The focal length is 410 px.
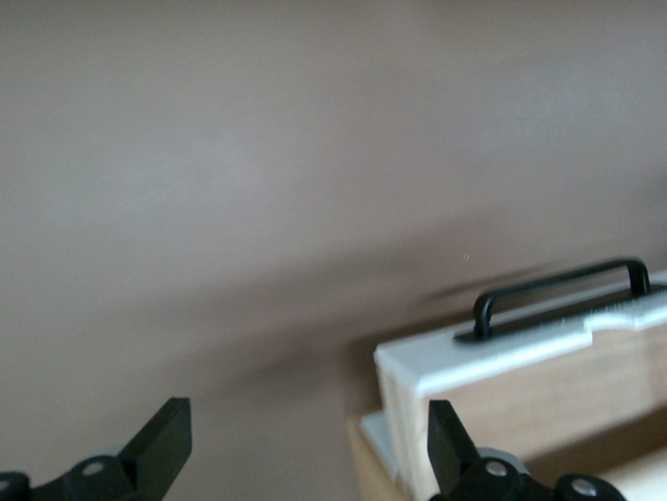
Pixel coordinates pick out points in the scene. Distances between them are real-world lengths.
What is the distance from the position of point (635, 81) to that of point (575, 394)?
41.8cm

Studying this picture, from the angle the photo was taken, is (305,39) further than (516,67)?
No

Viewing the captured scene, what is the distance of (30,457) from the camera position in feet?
1.252

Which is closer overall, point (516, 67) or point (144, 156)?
point (144, 156)

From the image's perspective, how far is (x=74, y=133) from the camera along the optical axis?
369mm

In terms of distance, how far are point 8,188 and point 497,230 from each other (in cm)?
50.4

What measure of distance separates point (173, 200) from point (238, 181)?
0.215ft

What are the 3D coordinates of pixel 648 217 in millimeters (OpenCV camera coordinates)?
(423, -51, 542)

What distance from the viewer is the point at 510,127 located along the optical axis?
47.6 centimetres

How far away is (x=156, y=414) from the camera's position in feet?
0.446

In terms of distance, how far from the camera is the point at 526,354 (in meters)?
0.301

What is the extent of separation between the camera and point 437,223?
0.466 metres

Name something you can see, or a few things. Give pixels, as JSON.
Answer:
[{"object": "handle", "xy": [563, 292]}]

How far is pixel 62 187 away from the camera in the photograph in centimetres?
36.9

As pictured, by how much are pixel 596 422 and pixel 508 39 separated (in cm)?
41.4

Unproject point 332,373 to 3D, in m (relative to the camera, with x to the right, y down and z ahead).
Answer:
(-0.004, 0.132, 0.451)

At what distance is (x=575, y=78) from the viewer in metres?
0.491

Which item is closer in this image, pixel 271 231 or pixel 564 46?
pixel 271 231
